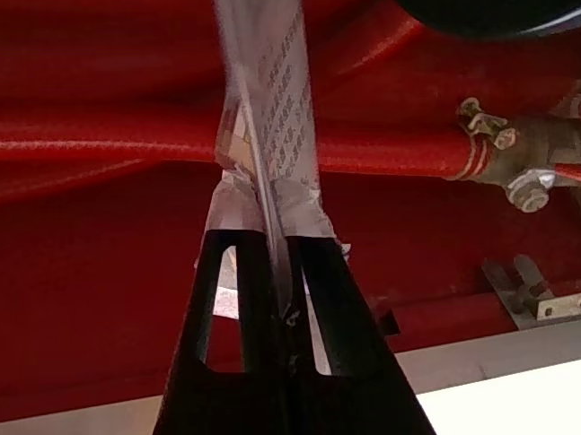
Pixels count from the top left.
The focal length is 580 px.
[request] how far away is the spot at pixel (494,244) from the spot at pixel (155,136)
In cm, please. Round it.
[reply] 24 centimeters
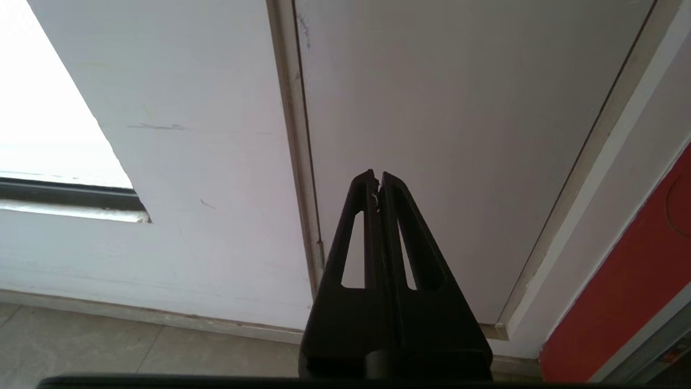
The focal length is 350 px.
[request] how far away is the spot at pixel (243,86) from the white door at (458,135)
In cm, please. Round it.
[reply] 39 centimeters
